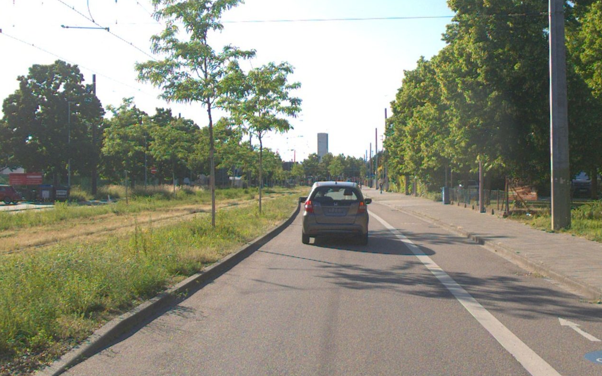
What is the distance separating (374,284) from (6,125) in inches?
2650

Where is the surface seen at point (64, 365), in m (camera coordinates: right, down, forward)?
(-1.92, 1.38, 6.40)

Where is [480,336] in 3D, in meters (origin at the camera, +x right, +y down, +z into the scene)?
(1.88, 1.48, 7.97)

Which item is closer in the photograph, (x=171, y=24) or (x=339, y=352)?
(x=339, y=352)

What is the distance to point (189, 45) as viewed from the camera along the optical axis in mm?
18808

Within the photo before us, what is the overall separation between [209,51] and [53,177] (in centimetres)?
5737

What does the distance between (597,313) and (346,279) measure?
14.4 ft

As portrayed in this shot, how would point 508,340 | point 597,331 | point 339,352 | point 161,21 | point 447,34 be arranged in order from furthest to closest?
point 447,34 → point 161,21 → point 597,331 → point 508,340 → point 339,352

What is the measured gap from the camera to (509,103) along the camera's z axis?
27815 mm

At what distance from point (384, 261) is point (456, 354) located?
334 inches

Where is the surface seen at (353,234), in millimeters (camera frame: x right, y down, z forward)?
(1246, 1041, 18017)

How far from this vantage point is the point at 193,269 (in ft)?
39.8

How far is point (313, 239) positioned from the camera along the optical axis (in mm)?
18703

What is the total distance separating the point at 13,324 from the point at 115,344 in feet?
3.05

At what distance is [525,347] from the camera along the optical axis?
294 inches

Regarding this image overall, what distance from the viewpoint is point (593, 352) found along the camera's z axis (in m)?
7.21

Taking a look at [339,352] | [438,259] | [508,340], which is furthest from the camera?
[438,259]

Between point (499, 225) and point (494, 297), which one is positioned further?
point (499, 225)

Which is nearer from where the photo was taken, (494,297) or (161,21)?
(494,297)

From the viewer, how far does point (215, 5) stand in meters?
18.1

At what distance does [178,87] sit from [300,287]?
8166mm

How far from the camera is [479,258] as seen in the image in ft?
54.2

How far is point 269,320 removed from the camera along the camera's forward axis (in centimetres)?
888
